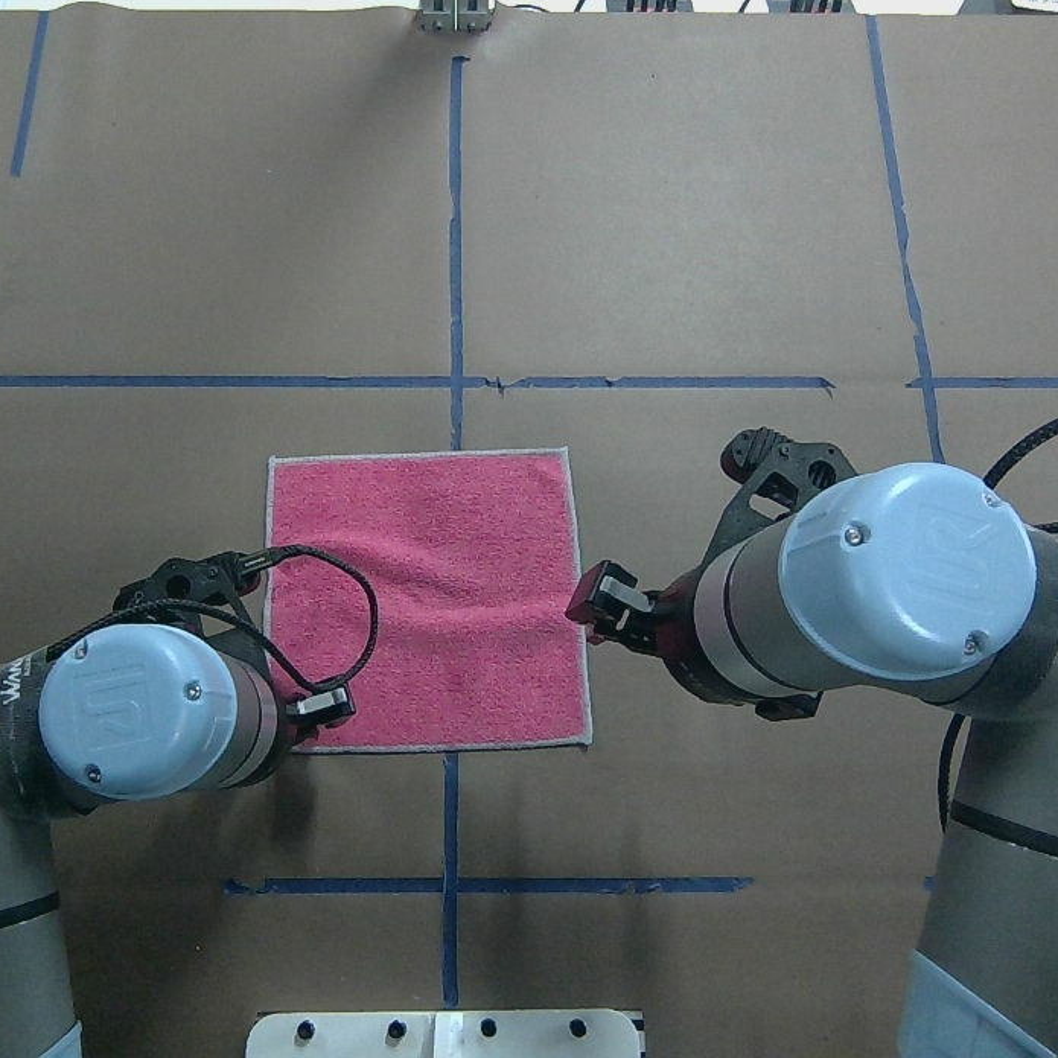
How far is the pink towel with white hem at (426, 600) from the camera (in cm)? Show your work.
Physical size ≈ 24.0 cm
Opposite edges: (423, 450), (430, 750)
Apparent size = √((430 - 423)² + (750 - 450)²) = 300 px
Focal length ≈ 1060 px
Depth = focal length · physical size / apparent size = 1060 · 24.0 / 300 = 84.8 cm
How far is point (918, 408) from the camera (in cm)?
89.3
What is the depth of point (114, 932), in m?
0.739
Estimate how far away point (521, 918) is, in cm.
74.2
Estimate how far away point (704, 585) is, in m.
0.500
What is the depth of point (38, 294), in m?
0.929
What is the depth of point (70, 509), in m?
0.856
